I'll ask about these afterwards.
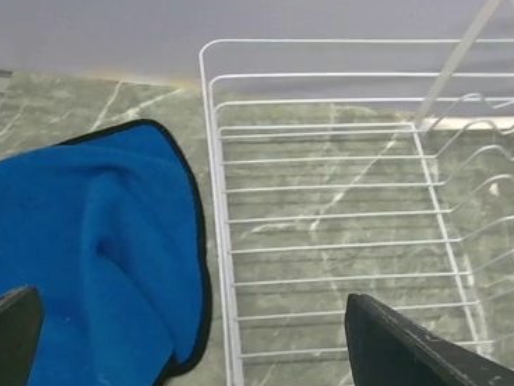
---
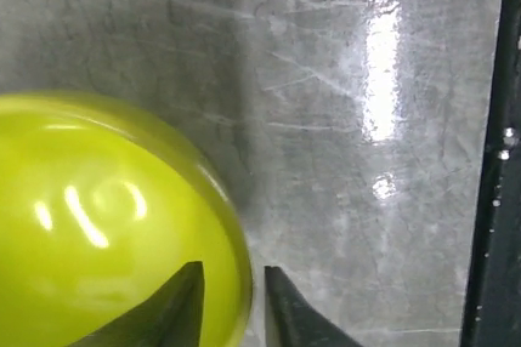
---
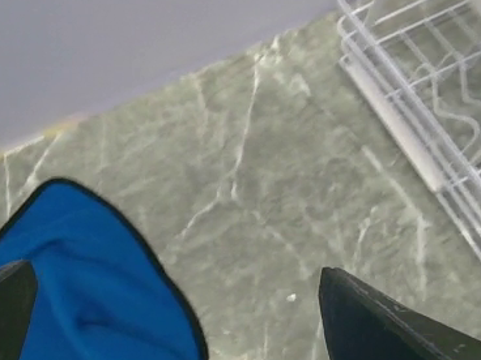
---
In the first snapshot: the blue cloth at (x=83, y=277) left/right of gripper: Left.
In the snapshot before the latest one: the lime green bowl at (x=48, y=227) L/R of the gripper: Left.
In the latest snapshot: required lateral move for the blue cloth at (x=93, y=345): Left.
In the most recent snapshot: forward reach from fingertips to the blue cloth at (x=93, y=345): 113 mm.
